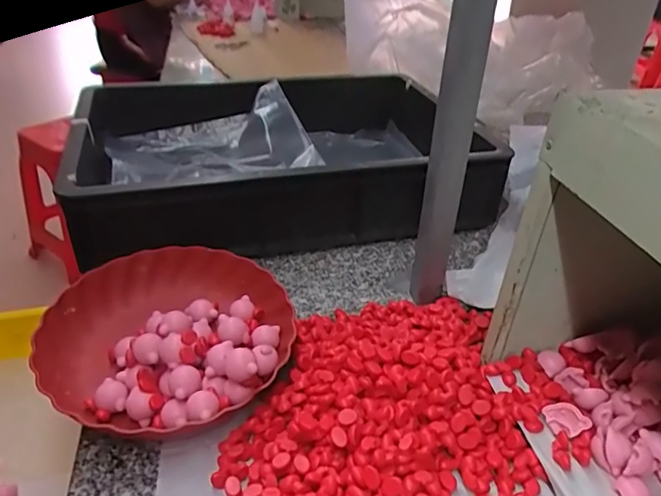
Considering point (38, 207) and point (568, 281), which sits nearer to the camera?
point (568, 281)

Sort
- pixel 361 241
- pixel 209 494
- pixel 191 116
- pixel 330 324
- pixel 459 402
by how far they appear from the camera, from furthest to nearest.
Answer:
pixel 191 116 > pixel 361 241 > pixel 330 324 > pixel 459 402 > pixel 209 494

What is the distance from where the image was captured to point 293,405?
48.6 cm

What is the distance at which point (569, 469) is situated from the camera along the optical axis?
1.426ft

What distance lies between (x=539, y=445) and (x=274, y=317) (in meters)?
0.284

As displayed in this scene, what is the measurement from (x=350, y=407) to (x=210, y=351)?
147 mm

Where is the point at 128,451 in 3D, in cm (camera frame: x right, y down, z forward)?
(-17.7, 17.9, 46.4)

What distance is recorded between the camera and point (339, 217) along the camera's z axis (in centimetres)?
69.1

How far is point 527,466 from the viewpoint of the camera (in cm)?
44.9

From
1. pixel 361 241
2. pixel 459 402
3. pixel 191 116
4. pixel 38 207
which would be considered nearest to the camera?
pixel 459 402

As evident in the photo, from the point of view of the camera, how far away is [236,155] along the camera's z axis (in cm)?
94.1

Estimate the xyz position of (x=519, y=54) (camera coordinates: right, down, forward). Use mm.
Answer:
(485, -498, 1355)

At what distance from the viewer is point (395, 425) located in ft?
1.484

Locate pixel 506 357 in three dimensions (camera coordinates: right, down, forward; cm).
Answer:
(17.6, 10.9, 52.8)

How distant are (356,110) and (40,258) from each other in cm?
164.6

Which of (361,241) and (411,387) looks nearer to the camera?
(411,387)

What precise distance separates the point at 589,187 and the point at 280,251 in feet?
1.342

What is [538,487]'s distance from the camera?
0.446 metres

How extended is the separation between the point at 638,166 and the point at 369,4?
3.366 ft

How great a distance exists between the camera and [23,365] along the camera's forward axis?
87.9cm

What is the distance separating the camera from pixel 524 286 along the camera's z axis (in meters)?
0.485

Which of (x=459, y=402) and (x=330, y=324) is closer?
(x=459, y=402)

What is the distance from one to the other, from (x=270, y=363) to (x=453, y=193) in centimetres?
25.8
